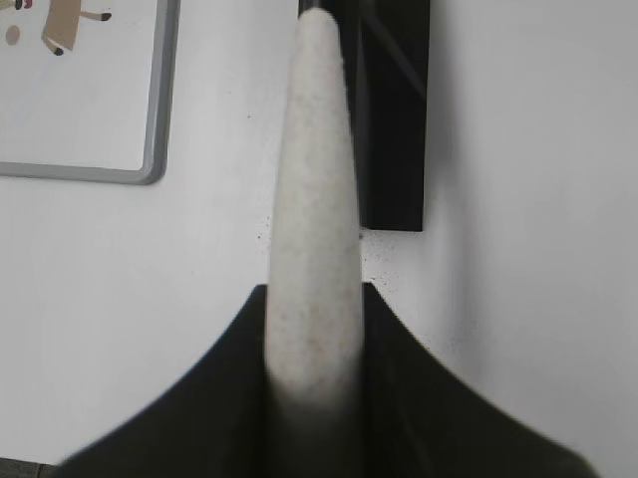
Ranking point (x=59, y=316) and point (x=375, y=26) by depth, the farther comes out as point (x=59, y=316).
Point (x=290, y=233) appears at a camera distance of 9.3 cm.
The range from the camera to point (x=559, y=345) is 27.3 cm.
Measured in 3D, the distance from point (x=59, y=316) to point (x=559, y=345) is 30.6 cm.
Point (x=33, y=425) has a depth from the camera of 32.1 cm.
